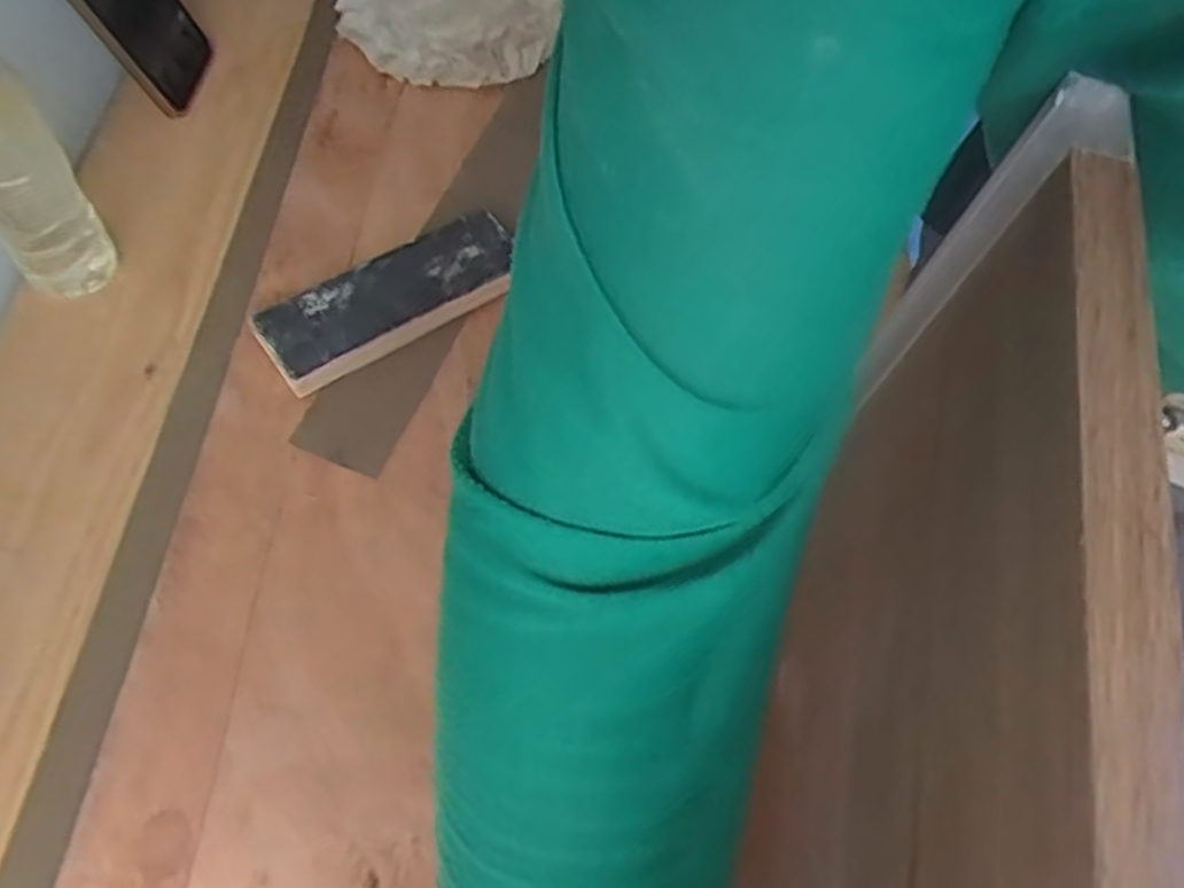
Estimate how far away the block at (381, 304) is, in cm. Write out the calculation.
Endpoints: (269, 359), (512, 237)
Real size ≈ 17.8 cm
Apparent size = √((512 − 269)² + (359 − 237)²) = 272 px
Focal length ≈ 880 px
Distance from the camera = focal length × real size / apparent size = 880 × 17.8 / 272 = 57.6 cm
